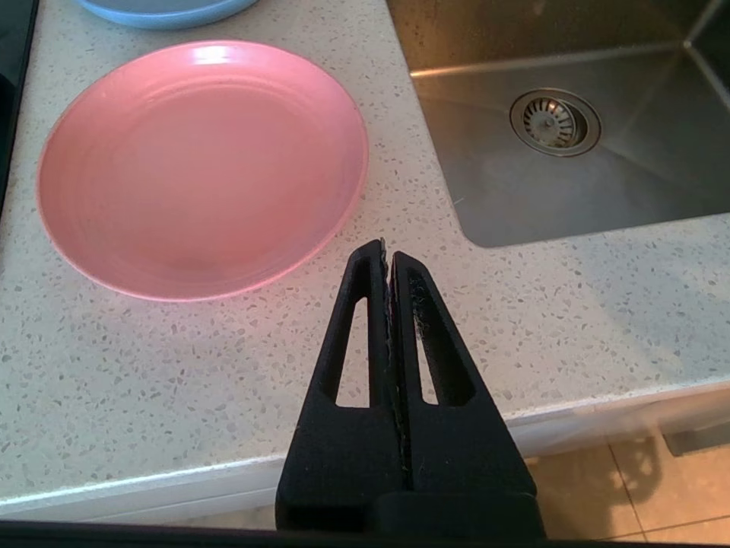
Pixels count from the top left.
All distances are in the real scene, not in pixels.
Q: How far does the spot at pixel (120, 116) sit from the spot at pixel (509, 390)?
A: 30.3 centimeters
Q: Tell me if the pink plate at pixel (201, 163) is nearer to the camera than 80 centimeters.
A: yes
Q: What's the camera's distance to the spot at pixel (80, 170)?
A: 30.0 centimeters
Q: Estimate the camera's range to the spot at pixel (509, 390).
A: 25.8 centimeters
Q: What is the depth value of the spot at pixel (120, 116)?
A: 33.0 centimeters
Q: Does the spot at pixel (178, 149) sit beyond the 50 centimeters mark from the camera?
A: no
